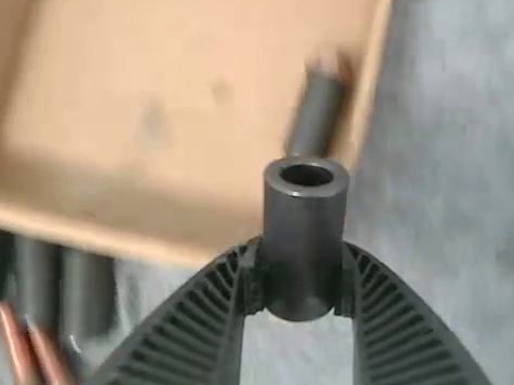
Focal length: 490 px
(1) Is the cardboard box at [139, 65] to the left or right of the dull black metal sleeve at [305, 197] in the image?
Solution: left
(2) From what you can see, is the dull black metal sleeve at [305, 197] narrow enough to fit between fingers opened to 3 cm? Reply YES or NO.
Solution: YES
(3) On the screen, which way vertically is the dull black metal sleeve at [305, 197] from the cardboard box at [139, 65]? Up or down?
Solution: down
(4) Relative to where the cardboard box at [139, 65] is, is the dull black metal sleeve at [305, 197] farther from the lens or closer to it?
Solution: closer
